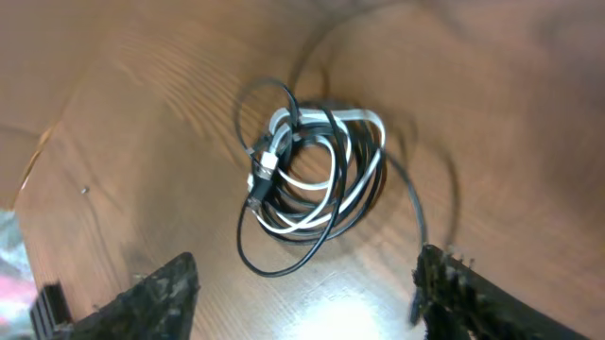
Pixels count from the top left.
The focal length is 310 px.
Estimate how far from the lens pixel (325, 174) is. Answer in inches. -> 12.4 in.
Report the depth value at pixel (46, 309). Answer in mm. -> 516 mm.
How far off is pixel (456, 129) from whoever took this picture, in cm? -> 26.0 cm.
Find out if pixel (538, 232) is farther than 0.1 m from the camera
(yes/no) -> Yes.
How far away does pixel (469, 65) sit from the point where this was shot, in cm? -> 26.7 cm.
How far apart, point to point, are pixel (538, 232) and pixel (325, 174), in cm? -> 17.9 cm.
